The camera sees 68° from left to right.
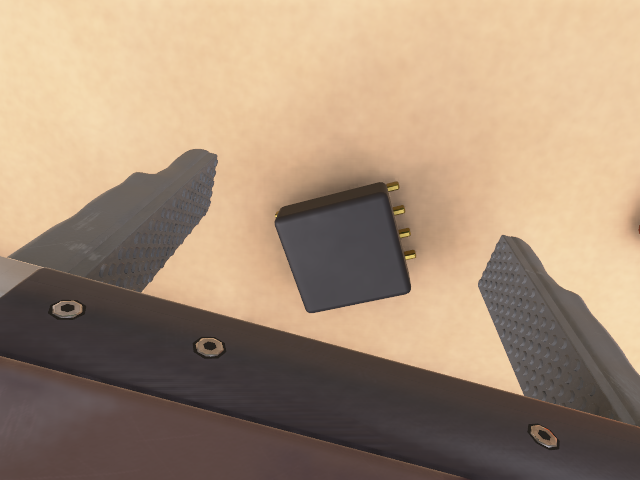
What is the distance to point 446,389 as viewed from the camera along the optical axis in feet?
0.242

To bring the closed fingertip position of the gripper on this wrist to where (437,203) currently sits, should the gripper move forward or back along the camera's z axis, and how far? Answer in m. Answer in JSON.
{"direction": "forward", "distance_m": 0.036}

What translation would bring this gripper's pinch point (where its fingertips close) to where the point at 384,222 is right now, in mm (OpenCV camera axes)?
(14, 0, 13)

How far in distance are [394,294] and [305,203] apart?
5.7 centimetres

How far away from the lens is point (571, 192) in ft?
0.701

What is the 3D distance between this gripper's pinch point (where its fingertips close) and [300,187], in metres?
0.048

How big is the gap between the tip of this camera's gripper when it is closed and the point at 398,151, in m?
0.048

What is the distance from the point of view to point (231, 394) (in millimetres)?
62

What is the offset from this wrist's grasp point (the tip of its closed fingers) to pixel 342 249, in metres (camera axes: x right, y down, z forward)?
(-0.003, 0.011, 0.020)

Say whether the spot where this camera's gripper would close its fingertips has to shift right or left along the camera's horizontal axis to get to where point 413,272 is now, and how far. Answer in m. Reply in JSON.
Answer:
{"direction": "right", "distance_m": 0.034}

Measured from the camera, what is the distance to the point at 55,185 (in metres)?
0.236

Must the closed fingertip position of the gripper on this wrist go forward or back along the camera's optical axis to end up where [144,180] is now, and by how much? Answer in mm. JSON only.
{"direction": "back", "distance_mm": 46}

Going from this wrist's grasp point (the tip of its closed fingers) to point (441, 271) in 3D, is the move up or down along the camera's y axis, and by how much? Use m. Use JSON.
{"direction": "down", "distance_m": 0.023}

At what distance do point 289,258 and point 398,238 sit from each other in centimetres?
4.8

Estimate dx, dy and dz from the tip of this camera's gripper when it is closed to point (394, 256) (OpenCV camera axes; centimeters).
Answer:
(1.9, 1.4, 1.9)

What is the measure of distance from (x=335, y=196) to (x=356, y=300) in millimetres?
48

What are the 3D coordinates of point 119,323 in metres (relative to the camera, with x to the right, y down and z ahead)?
(-0.029, 0.012, 0.068)

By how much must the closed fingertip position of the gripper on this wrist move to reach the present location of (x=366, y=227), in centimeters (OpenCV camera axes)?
(0.7, 0.2, 1.4)

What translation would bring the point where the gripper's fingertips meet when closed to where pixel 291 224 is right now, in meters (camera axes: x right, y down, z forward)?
(-0.025, 0.000, 0.017)

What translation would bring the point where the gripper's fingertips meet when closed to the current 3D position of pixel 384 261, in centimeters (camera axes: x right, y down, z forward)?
(1.5, 1.6, 2.0)
